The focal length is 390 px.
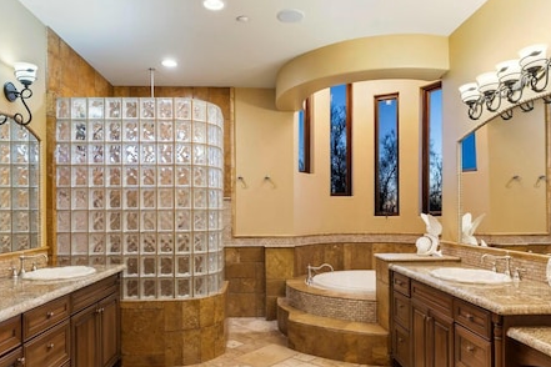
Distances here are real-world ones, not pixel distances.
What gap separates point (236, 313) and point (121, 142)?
247cm

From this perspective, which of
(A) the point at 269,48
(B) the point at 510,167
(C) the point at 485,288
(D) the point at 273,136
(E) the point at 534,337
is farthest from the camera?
(D) the point at 273,136

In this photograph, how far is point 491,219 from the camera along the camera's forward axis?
277 centimetres

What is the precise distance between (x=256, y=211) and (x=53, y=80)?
8.00 ft

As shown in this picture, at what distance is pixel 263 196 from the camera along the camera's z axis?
185 inches

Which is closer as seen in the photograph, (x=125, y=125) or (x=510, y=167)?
(x=510, y=167)

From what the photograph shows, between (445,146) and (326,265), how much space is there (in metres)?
1.86

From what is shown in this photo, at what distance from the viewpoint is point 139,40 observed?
3543 millimetres

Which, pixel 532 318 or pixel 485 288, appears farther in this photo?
pixel 485 288

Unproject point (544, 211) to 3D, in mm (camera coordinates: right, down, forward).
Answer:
(1592, 171, 2314)

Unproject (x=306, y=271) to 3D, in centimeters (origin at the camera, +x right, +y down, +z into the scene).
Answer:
(39, 110, 476)

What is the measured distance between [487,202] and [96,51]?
11.9 ft

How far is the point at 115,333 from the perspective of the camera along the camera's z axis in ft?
9.73

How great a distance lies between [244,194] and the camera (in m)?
4.71

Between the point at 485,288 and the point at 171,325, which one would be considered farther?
the point at 171,325

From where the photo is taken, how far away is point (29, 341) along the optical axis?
72.0 inches

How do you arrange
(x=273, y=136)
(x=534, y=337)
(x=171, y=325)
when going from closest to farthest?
1. (x=534, y=337)
2. (x=171, y=325)
3. (x=273, y=136)

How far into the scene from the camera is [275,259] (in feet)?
15.0

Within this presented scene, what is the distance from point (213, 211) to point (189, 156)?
53 cm

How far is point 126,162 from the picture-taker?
3.21 m

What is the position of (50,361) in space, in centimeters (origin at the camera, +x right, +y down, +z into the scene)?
(-121, 96, 203)

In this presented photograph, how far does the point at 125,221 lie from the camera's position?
318cm

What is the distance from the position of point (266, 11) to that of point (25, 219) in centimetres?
237
